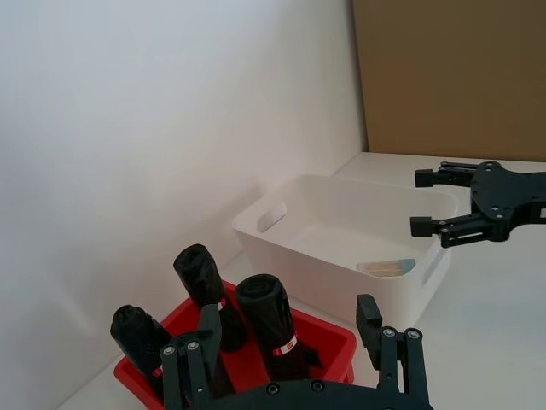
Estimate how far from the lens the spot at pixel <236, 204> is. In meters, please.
0.641 meters
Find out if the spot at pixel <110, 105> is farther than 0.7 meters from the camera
No
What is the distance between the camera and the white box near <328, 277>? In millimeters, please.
421 millimeters
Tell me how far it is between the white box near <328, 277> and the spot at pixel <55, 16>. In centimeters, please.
44.9 centimeters
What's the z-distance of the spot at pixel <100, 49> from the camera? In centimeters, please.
42.7 centimeters
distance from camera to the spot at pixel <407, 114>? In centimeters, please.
80.8 centimeters
